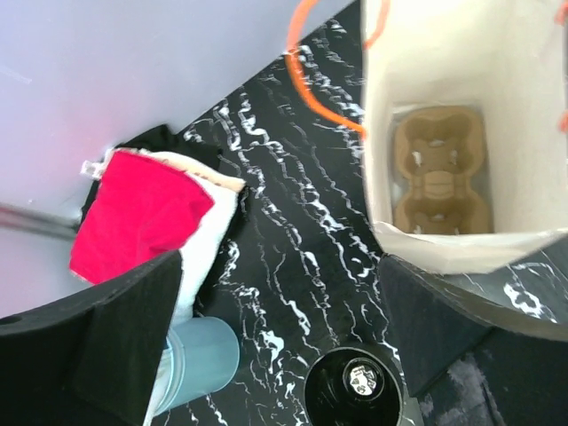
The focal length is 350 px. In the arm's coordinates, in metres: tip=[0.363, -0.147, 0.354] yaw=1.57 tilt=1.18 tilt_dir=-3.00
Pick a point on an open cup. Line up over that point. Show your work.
Open cup: pixel (355, 386)
Where the gripper would land: (365, 302)
Offset right in the picture ~ -0.009 m
Offset up in the picture ~ -0.093 m
Picture right, in the arm's axes = (cos(yaw), sin(yaw)) = (cos(1.57), sin(1.57)) = (0.001, 1.000)
Picture up, in the arm's axes = (-sin(yaw), cos(yaw)) = (-1.000, 0.001)
Move = offset right * picture right + offset up * picture up = -0.009 * (0.001, 1.000) + (-0.093) * (-1.000, 0.001) = (0.093, -0.009) m
Target = tip + move = (0.363, -0.147) + (0.093, -0.009) = (0.456, -0.156) m
Distance to move = sqrt(0.093**2 + (-0.009)**2) = 0.093 m
Lined up to begin with (within 0.02 m)? 0.093 >= 0.02, so no
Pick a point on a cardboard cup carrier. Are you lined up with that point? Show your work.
Cardboard cup carrier: pixel (441, 169)
Where the gripper would land: (365, 302)
Offset right in the picture ~ 0.112 m
Offset up in the picture ~ 0.173 m
Picture right, in the arm's axes = (cos(yaw), sin(yaw)) = (cos(1.57), sin(1.57)) = (0.001, 1.000)
Picture up, in the arm's axes = (-sin(yaw), cos(yaw)) = (-1.000, 0.001)
Move = offset right * picture right + offset up * picture up = 0.112 * (0.001, 1.000) + 0.173 * (-1.000, 0.001) = (-0.173, 0.112) m
Target = tip + move = (0.363, -0.147) + (-0.173, 0.112) = (0.190, -0.035) m
Distance to move = sqrt((-0.173)**2 + 0.112**2) = 0.206 m
Lined up (within 0.02 m)? 0.206 >= 0.02, so no
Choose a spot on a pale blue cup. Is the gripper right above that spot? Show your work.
Pale blue cup: pixel (200, 356)
Where the gripper would land: (365, 302)
Offset right in the picture ~ -0.185 m
Offset up in the picture ~ -0.066 m
Picture right, in the arm's axes = (cos(yaw), sin(yaw)) = (cos(1.57), sin(1.57)) = (0.001, 1.000)
Picture up, in the arm's axes = (-sin(yaw), cos(yaw)) = (-1.000, 0.001)
Move = offset right * picture right + offset up * picture up = -0.185 * (0.001, 1.000) + (-0.066) * (-1.000, 0.001) = (0.066, -0.185) m
Target = tip + move = (0.363, -0.147) + (0.066, -0.185) = (0.429, -0.332) m
Distance to move = sqrt(0.066**2 + (-0.185)**2) = 0.196 m
Lined up (within 0.02 m)? 0.196 >= 0.02, so no
